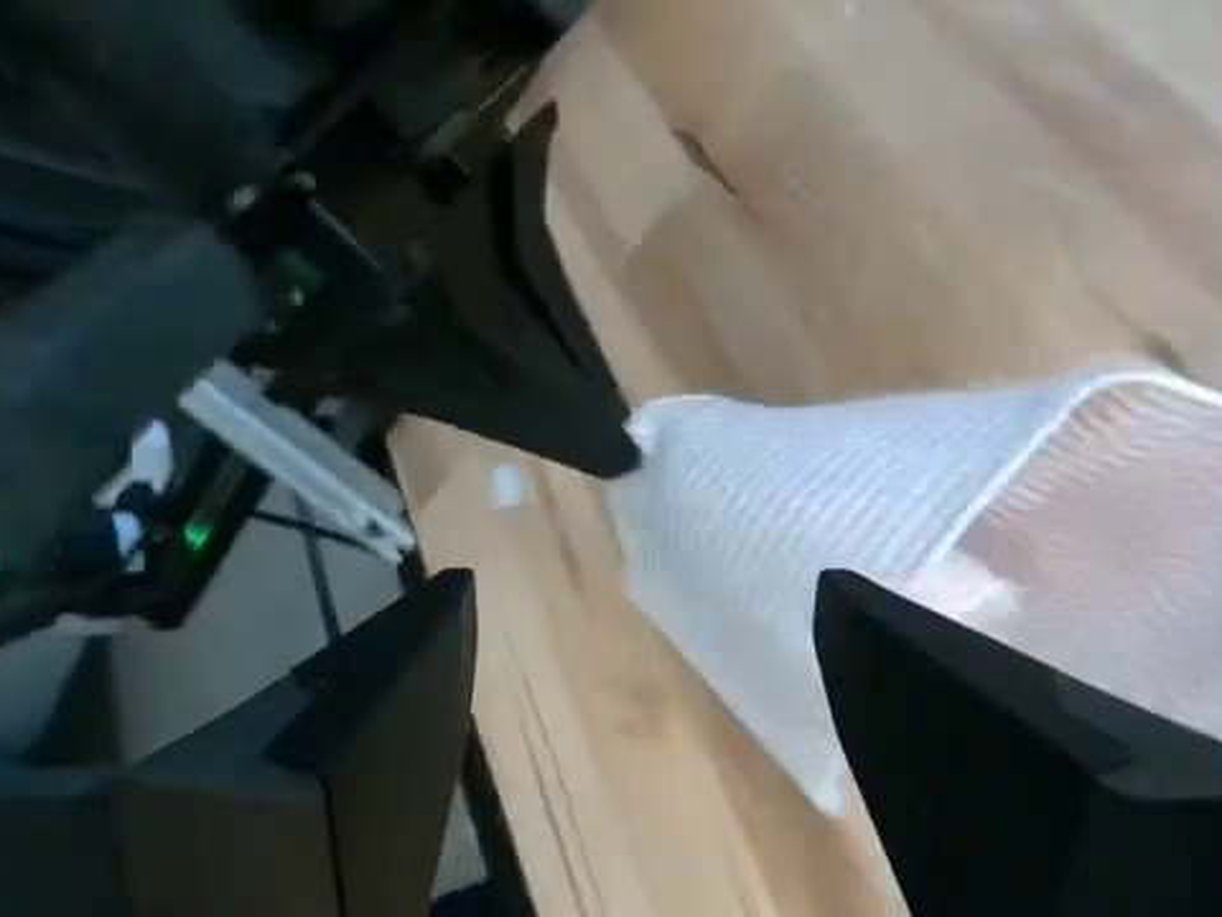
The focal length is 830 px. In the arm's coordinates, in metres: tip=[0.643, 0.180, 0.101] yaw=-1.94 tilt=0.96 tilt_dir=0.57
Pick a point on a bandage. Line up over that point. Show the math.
Bandage: pixel (1019, 561)
Going straight down, the gripper lands at: (985, 595)
Offset right in the picture ≈ 0.006 m
Offset up in the picture ≈ 0.008 m
Picture right, in the arm's axes = (cos(yaw), sin(yaw)) = (cos(-1.94), sin(-1.94)) = (-0.361, -0.933)
Picture up, in the arm's axes = (-sin(yaw), cos(yaw)) = (0.933, -0.361)
Move = offset right × picture right + offset up × picture up = 0.006 × (-0.361, -0.933) + 0.008 × (0.933, -0.361) = (0.005, -0.008) m
New position = tip + move = (0.643, 0.180) + (0.005, -0.008) = (0.648, 0.172) m
Length of the move = √(0.005² + (-0.008)²) = 0.009 m
Lined up already (within 0.02 m)? 0.009 < 0.02, so yes
